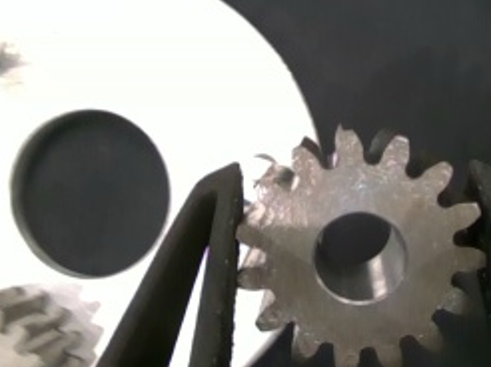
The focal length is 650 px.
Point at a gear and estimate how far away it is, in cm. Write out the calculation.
Location: (356, 302)
Opposite edges: (312, 356), (406, 141)
Size in the image = √((406 − 312)² + (356 − 141)²) = 235 px
Physical size ≈ 4.0 cm
Distance from the camera = focal length × physical size / size in the image = 650 × 4.0 / 235 = 11.1 cm
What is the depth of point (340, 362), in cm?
11.1
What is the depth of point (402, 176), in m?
0.107
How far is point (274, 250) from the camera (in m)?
0.108
